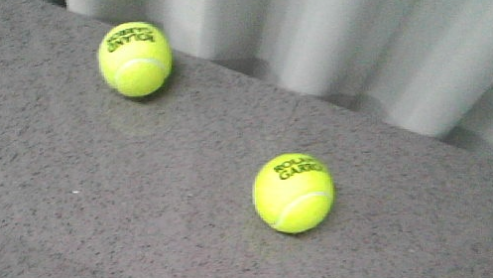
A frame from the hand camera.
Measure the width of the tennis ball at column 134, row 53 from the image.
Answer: ~2.7 inches
